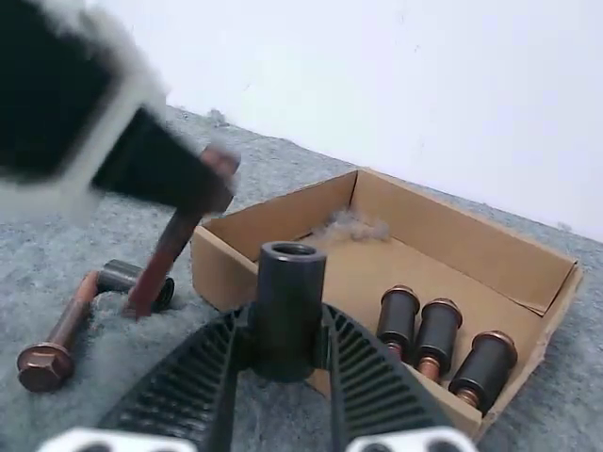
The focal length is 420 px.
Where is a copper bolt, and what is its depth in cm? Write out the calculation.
Pixel: (430, 364)
Edge pixels: (418, 363), (439, 371)
Span in the image = √((439 − 418)² + (371 − 363)²) = 22 px
Real span ≈ 1.1 cm
Distance = focal length × real span / span in the image = 420 × 1.1 / 22 = 21.0 cm
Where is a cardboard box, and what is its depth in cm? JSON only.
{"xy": [512, 284], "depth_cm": 28.9}
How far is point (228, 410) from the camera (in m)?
0.094
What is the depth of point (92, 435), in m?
0.071
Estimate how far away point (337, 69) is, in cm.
47.7
